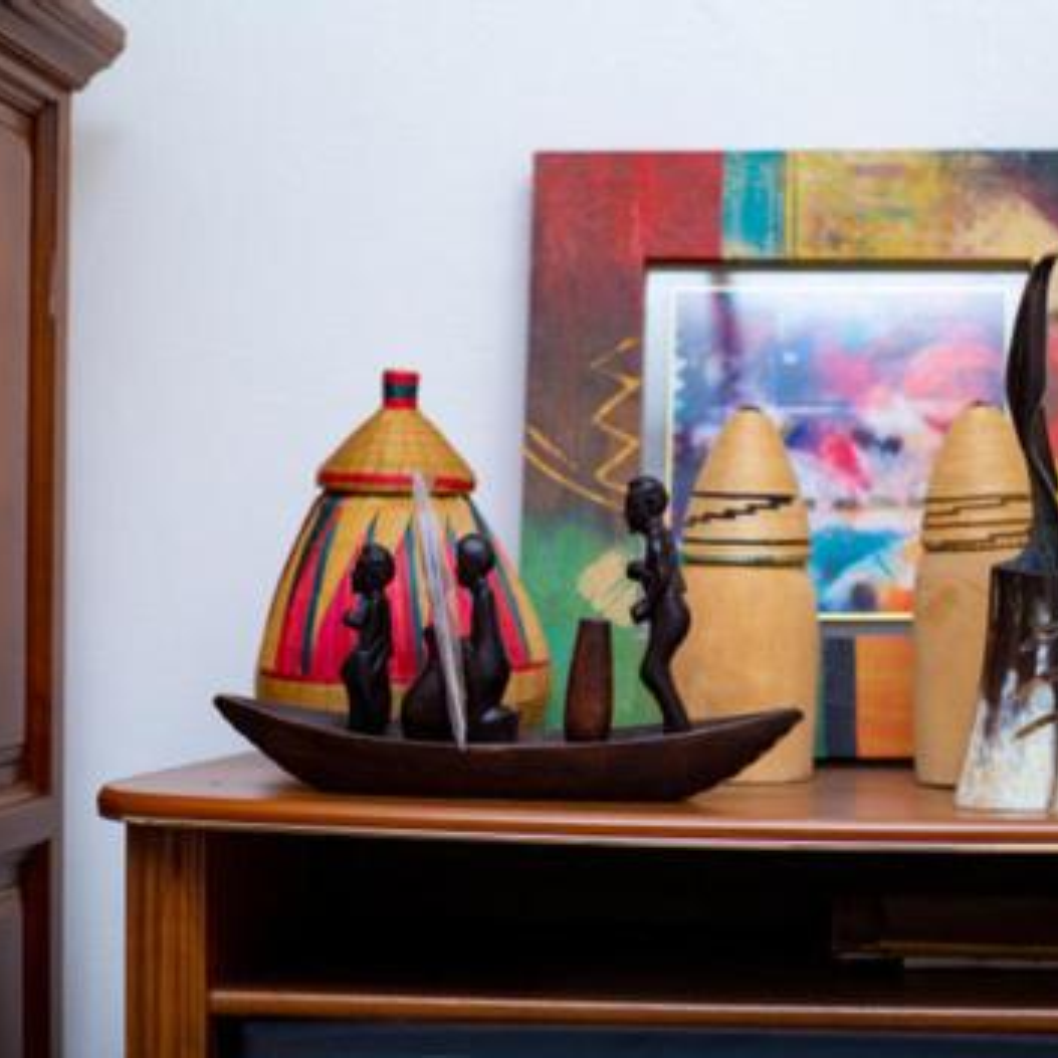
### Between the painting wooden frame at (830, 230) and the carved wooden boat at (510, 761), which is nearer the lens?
carved wooden boat

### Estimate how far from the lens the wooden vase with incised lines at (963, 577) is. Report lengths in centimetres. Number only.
180

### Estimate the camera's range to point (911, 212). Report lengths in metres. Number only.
2.02

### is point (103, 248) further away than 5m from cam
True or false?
False.

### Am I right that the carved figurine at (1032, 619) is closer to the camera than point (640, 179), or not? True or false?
True.

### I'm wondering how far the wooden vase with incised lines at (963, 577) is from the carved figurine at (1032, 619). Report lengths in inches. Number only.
4

